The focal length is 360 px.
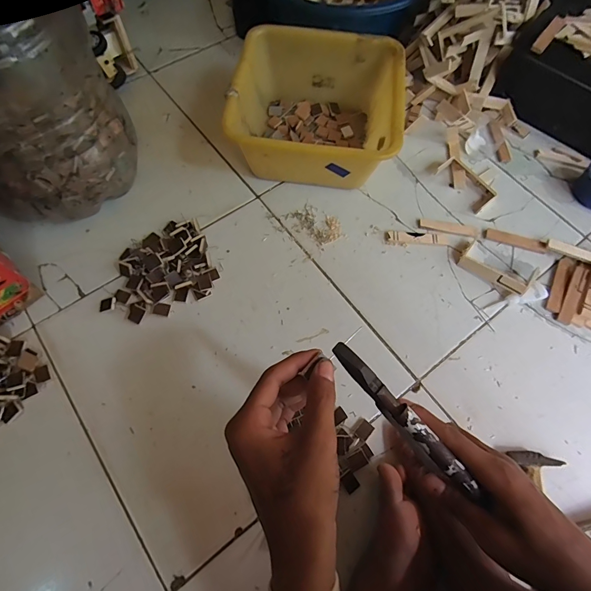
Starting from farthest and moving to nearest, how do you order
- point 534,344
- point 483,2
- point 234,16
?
point 234,16
point 483,2
point 534,344

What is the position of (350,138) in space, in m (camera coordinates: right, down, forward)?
(0.102, -0.290, 0.664)

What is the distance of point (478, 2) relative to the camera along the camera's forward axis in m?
0.604

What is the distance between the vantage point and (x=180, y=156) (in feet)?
2.122

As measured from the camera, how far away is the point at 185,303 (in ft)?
1.760

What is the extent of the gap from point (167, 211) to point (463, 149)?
54.6 centimetres

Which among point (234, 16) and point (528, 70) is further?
point (234, 16)

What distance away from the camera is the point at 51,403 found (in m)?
0.478

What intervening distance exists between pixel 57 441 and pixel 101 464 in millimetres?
68

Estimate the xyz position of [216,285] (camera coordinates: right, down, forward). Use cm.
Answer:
(-12.2, -1.5, 55.2)

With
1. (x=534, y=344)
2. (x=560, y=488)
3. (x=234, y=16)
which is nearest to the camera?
(x=560, y=488)

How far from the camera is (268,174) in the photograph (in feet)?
2.048

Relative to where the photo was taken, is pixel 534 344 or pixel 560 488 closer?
pixel 560 488

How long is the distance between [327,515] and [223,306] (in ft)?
1.196

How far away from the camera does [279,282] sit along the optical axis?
22.17 inches

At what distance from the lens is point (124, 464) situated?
1.488ft

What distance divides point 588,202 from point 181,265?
2.262ft

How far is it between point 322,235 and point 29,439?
19.61 inches

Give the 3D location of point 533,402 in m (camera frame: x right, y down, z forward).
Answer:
(0.333, 0.150, 0.501)

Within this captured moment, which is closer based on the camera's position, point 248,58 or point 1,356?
point 1,356

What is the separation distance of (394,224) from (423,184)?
4.10 inches

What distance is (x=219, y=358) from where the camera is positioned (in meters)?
0.511

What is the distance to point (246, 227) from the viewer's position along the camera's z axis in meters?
0.599
